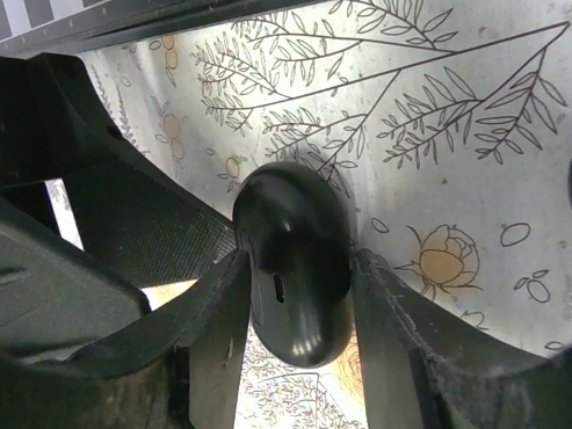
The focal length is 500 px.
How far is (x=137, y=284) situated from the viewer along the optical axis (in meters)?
0.196

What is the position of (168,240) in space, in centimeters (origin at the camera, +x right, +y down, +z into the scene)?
(-4.3, 0.9, 18.7)

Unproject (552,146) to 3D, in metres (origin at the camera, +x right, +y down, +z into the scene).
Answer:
(0.055, -0.014, 0.100)

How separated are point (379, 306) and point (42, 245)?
0.270 feet

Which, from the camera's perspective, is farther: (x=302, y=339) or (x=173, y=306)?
(x=302, y=339)

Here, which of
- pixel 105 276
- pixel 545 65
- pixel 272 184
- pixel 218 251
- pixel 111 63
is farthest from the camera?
pixel 111 63

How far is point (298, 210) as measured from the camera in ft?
0.471

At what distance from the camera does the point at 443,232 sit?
12.7 cm

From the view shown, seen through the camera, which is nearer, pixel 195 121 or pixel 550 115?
pixel 550 115

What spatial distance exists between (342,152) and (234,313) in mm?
56

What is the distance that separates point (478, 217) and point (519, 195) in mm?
12

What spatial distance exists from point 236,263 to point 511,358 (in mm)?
76

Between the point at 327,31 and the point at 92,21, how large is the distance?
0.109m

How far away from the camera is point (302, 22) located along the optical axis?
142 mm

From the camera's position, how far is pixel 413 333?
0.275 feet

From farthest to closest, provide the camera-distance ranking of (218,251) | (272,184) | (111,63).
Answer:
(111,63) → (218,251) → (272,184)

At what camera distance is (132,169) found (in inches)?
7.33

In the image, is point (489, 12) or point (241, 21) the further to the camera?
point (241, 21)

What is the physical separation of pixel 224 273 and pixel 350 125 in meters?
0.054

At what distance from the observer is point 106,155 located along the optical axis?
0.620 feet

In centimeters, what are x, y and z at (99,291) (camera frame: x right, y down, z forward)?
(-4.5, 1.8, 12.2)

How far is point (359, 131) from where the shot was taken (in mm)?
138

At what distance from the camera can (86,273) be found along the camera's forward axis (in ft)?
0.401
